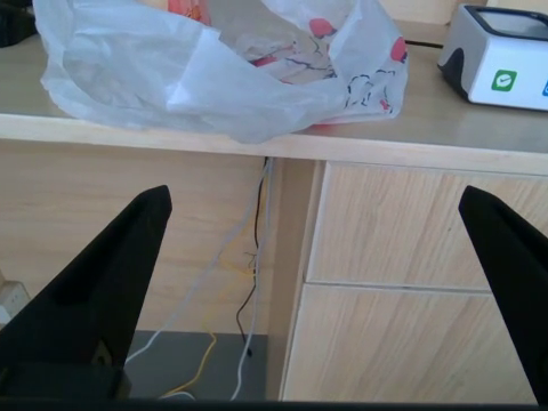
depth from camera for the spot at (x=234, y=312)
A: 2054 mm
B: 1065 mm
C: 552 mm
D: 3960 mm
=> B
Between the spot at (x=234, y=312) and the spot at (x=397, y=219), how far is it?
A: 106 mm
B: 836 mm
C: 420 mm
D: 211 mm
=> B
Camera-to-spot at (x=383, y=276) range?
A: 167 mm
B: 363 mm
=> B
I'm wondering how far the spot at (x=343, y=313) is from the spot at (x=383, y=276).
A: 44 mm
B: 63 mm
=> B
